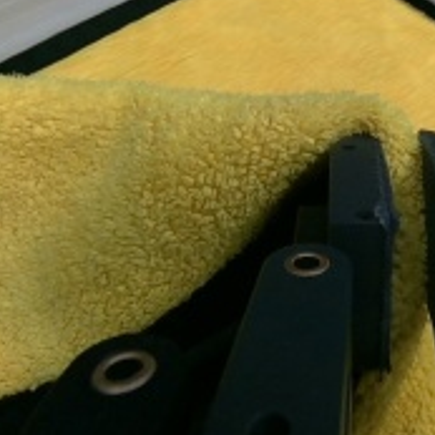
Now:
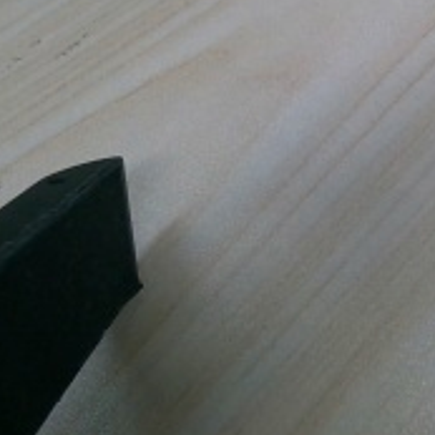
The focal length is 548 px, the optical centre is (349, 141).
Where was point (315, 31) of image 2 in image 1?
out of view
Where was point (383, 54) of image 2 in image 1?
out of view
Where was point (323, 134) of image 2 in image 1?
out of view
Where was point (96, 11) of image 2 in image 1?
out of view
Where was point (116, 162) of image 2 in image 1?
on the gripper
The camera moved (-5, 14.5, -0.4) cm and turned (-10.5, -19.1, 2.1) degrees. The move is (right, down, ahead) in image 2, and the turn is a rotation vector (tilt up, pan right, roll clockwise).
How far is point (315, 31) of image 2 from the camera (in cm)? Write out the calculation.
Match in image 1: out of view, so can't triangulate
Estimated depth ≈ 12.3 cm
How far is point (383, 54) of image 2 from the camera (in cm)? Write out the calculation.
Match in image 1: out of view, so can't triangulate
Estimated depth ≈ 12.0 cm
